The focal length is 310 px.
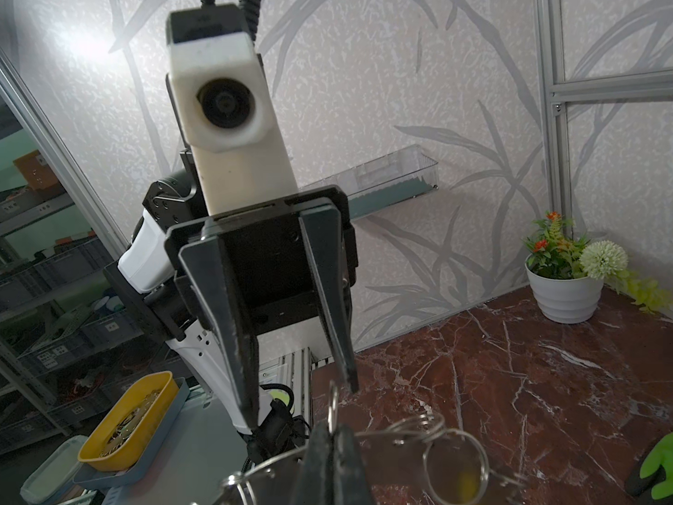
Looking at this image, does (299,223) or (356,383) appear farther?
(299,223)

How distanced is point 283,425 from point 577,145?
809mm

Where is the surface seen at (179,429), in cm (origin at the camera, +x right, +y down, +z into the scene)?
(-40.8, 42.9, 78.3)

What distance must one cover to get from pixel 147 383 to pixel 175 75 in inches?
40.11

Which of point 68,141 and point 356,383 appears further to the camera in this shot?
point 68,141

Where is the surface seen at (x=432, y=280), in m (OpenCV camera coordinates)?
(0.260, 0.072, 0.853)

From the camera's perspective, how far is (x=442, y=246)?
0.82 m

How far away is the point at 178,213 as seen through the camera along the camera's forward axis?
269 mm

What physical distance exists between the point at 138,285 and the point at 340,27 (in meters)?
0.58

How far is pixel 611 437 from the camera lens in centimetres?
46.0

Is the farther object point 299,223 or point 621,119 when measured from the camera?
point 621,119

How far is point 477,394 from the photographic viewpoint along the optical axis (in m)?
0.59

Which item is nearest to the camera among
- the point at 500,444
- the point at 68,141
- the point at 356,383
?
the point at 356,383

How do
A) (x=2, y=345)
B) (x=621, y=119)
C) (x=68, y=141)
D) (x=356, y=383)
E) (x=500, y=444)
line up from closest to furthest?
(x=356, y=383), (x=500, y=444), (x=621, y=119), (x=68, y=141), (x=2, y=345)

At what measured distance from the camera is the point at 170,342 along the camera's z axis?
1.462 ft

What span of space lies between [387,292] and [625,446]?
0.52 m

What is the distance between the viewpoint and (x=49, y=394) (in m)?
2.19

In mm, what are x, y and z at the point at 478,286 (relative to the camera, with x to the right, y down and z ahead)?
(393, 89, 871)

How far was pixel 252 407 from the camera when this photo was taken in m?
0.11

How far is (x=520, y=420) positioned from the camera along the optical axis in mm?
521

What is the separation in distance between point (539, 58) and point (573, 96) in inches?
4.36

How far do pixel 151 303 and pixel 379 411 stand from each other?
46.6 centimetres

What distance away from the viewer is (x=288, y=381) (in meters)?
0.80
